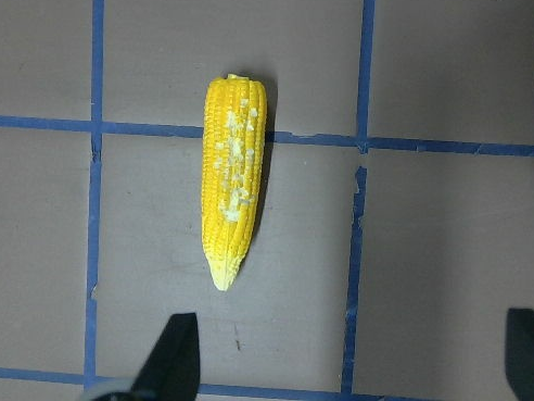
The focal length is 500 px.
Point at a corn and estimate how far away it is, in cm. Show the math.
Pixel: (234, 102)
Edges: (224, 289), (237, 76)
Size in the image = √((237 − 224)² + (289 − 76)²) = 213 px
Actual size ≈ 18.3 cm
Depth = focal length × actual size / size in the image = 500 × 18.3 / 213 = 43.0 cm
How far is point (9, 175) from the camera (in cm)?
45.9
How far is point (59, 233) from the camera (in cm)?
46.1
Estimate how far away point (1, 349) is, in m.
0.471
